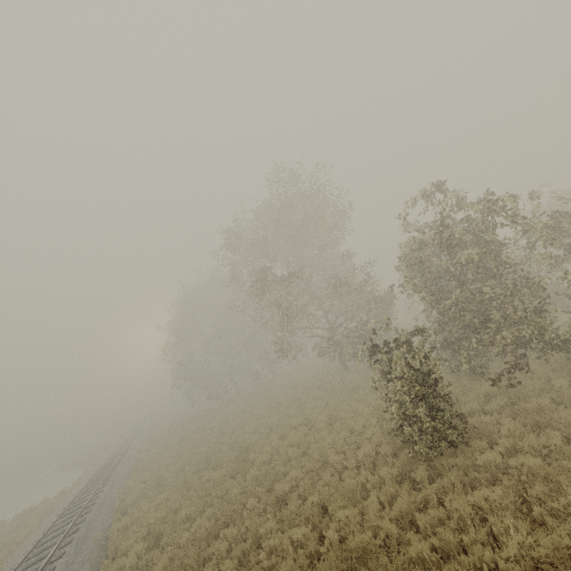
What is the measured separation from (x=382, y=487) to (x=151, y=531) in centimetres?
856

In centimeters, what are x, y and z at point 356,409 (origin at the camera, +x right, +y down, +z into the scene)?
(368, 641, 1480)

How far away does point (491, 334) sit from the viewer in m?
9.23

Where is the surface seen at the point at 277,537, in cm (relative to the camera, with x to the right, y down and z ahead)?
(-20, 665, 754)

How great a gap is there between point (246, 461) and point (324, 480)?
19.8 ft

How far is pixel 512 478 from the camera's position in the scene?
20.8 feet

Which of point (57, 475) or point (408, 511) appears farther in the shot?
point (57, 475)

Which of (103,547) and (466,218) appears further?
(103,547)

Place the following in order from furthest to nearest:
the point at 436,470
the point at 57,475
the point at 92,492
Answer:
the point at 57,475
the point at 92,492
the point at 436,470

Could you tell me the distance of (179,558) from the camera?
27.3 ft

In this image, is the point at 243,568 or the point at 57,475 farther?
the point at 57,475

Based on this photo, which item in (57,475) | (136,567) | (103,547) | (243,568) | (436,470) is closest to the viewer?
(243,568)

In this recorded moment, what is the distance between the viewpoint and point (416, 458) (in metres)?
8.26

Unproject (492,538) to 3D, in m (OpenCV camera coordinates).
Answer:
(4.00, 4.87, 5.50)

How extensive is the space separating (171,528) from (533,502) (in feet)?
36.9

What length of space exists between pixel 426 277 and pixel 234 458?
13.6 metres

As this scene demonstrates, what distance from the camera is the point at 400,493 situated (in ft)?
24.0

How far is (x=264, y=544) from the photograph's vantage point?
759cm

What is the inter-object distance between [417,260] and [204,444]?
64.0ft

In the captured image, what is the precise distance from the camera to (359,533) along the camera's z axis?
6445 millimetres

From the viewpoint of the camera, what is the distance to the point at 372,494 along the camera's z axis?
7.39m

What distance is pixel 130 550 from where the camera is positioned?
10.5m
